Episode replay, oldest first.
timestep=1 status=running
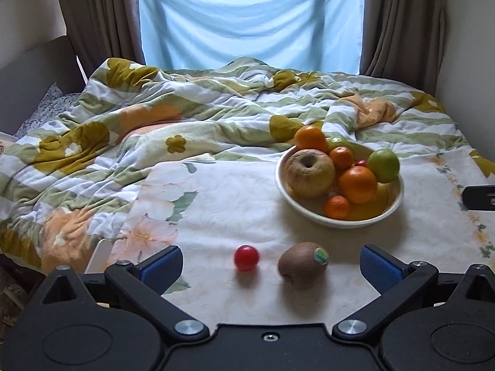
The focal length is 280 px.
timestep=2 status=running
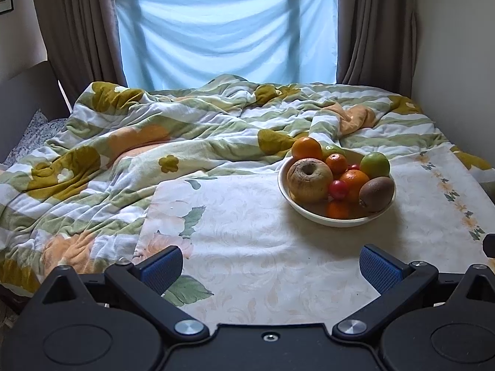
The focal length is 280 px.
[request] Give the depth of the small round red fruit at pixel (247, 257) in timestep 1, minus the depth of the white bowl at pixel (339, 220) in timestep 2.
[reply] -5.6 cm.
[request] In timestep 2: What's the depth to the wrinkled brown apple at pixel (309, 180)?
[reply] Approx. 40.2 cm.
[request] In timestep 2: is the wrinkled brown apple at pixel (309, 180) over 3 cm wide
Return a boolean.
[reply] True
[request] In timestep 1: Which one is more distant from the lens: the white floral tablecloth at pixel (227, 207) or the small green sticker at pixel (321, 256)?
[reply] The white floral tablecloth.
